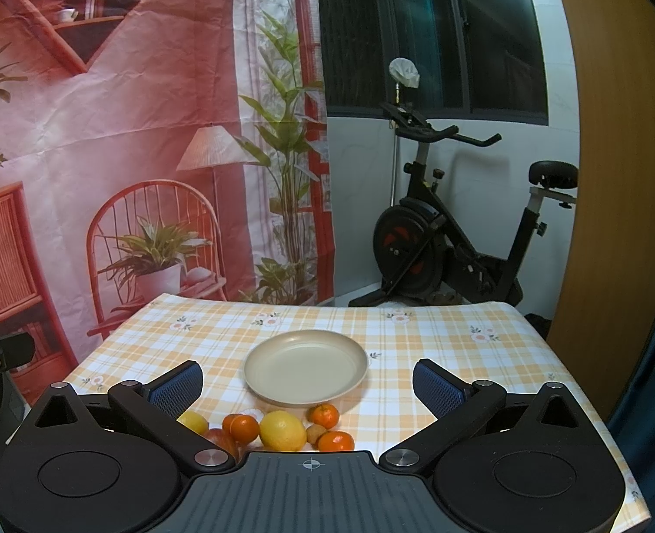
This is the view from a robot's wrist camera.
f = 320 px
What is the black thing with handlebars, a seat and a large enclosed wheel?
An exercise bike
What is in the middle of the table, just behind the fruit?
It is an empty beige plate.
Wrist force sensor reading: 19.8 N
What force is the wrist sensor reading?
The wrist force sensor reads 19.8 N.
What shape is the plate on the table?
Round
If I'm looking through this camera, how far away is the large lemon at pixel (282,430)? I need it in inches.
Approximately 13.3 in
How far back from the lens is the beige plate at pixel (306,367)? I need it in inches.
Approximately 20.3 in
